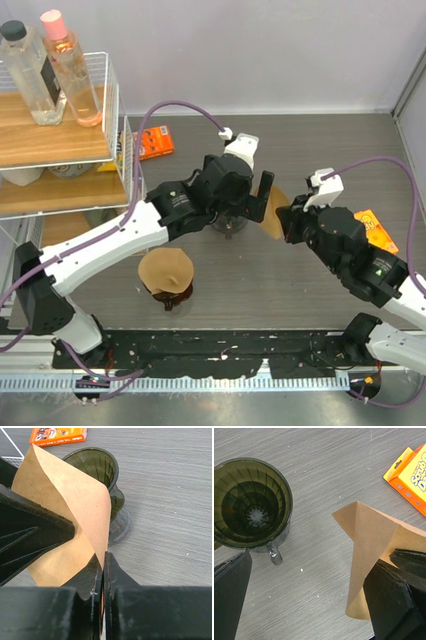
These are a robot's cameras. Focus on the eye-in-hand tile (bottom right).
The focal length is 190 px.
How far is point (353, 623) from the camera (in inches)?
15.45

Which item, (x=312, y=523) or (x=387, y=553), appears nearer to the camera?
(x=387, y=553)

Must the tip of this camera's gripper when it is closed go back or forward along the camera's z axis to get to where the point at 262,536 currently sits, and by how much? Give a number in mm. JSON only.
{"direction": "forward", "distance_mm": 84}

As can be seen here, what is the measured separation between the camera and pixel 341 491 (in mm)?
415

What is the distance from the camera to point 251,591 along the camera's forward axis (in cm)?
36.3

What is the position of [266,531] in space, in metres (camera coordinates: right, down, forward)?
(-0.070, -0.003, 0.248)

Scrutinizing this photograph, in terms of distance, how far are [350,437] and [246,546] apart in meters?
0.353

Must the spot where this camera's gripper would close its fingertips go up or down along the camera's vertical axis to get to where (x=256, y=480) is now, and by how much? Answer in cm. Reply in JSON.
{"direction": "up", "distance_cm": 8.7}

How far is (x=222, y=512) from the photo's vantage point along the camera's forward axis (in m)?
0.236

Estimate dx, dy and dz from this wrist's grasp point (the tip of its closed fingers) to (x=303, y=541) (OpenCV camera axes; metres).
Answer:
(-0.023, -0.005, 0.241)

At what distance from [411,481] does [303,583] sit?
303 mm

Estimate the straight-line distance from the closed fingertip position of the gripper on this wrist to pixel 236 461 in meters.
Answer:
0.148

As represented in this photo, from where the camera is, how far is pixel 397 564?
0.521 ft

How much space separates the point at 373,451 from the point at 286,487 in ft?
0.990

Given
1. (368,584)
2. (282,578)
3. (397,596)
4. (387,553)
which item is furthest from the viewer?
(282,578)

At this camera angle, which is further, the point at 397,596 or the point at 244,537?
the point at 244,537

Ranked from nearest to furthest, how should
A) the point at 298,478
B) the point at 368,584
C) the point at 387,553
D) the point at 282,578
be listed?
the point at 368,584 → the point at 387,553 → the point at 282,578 → the point at 298,478

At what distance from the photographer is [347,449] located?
0.427 metres

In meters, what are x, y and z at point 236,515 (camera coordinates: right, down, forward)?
(-0.117, -0.026, 0.260)

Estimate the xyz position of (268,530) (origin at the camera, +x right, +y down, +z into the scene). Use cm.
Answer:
(-6.7, -0.5, 24.8)

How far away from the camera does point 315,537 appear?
15.57 inches

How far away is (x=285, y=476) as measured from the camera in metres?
0.396

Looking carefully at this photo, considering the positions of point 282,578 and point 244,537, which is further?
point 282,578

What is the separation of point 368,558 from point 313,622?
308mm

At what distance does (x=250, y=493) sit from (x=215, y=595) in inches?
7.66

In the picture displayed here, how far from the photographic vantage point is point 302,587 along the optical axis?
1.249 ft

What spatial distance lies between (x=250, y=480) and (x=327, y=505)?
0.645 ft
